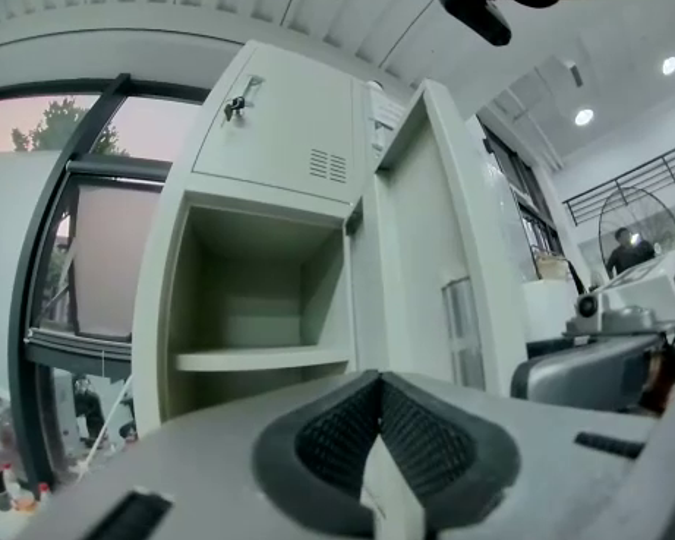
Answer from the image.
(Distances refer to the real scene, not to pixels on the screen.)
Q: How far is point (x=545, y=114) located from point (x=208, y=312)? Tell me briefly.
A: The distance from point (x=545, y=114) to point (x=208, y=312) is 5.802 meters.
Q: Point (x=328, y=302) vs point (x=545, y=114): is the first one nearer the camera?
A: yes
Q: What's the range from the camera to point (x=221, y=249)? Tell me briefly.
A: Point (x=221, y=249) appears at a camera distance of 0.527 meters.
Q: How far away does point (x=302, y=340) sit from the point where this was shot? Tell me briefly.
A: Point (x=302, y=340) sits 0.644 meters from the camera.
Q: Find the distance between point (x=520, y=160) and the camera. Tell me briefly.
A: Point (x=520, y=160) lies at roughly 3.555 meters from the camera.
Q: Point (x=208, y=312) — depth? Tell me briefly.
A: The z-distance from the camera to point (x=208, y=312) is 0.590 meters.
